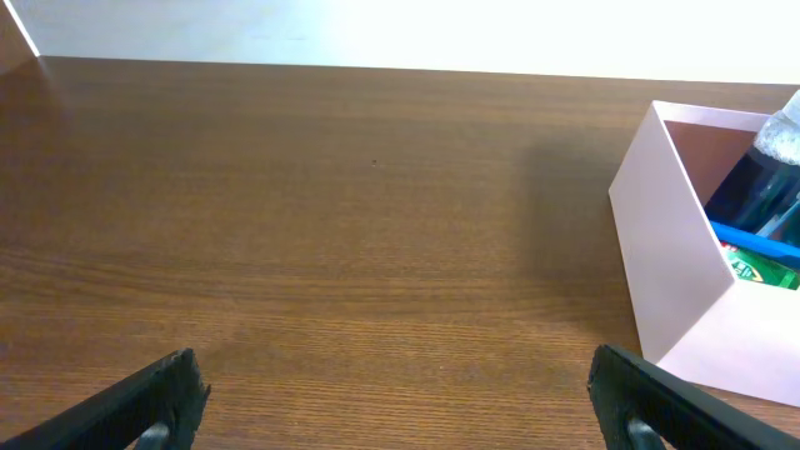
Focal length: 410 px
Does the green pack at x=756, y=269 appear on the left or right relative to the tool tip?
right
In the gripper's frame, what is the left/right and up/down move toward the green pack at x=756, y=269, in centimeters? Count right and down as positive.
(24.5, 7.7)
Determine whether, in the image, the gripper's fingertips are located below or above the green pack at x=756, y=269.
below
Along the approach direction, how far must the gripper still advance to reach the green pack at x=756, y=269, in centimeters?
16.6
